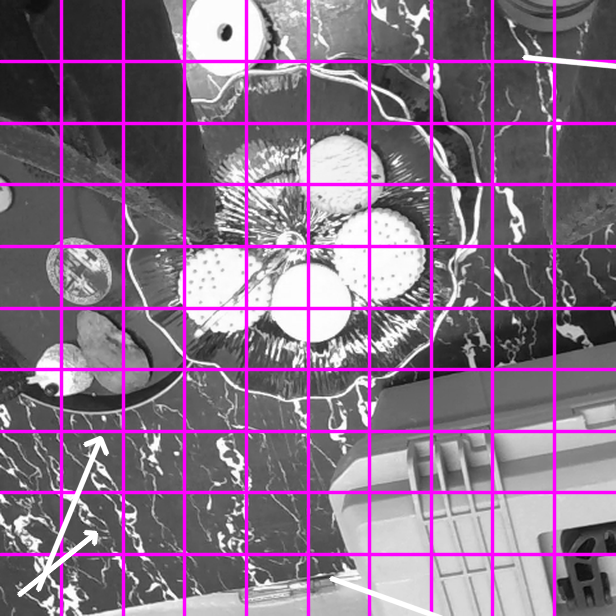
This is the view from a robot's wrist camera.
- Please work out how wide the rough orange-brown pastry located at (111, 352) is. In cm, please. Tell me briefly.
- Maybe 5.5 centimetres.
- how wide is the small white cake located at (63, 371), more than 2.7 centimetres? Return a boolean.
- true
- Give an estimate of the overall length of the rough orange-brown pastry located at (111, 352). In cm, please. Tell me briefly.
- I'd put the rough orange-brown pastry located at (111, 352) at 10.1 centimetres.
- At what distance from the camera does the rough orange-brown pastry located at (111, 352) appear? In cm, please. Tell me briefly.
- It's 57.5 centimetres away.
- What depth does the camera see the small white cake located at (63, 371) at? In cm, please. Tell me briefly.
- It's 57.3 centimetres away.
